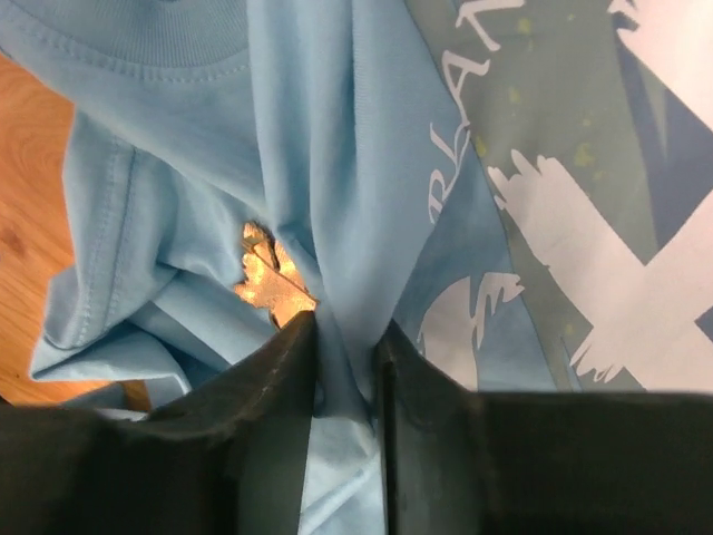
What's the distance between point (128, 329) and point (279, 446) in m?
0.104 meters
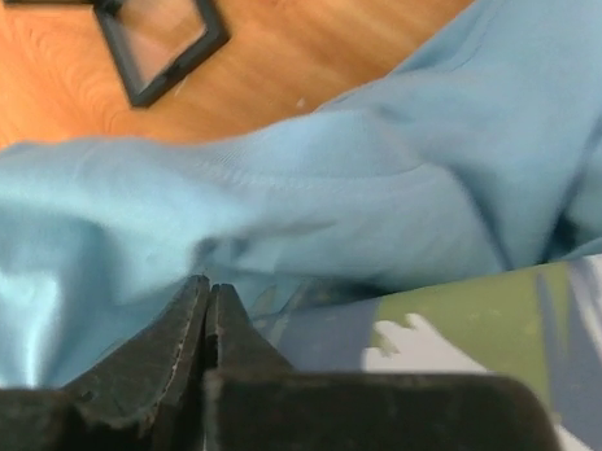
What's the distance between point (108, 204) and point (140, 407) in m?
0.087 meters
